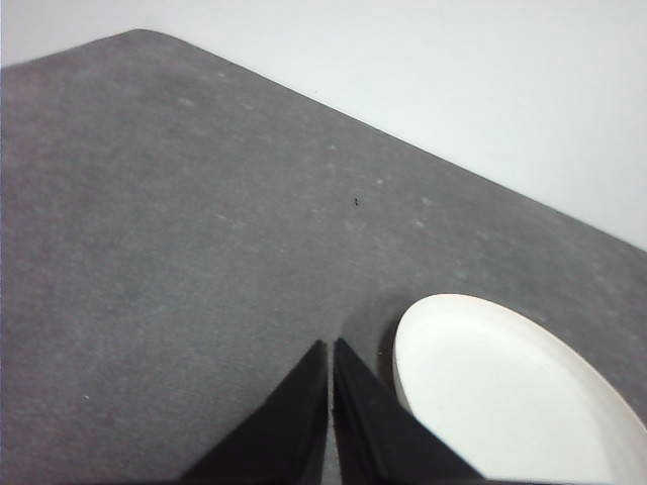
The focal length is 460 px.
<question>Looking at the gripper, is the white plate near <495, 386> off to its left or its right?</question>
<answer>right</answer>
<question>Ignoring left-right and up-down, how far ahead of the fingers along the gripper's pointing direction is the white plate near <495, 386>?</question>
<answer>roughly 0.17 m</answer>
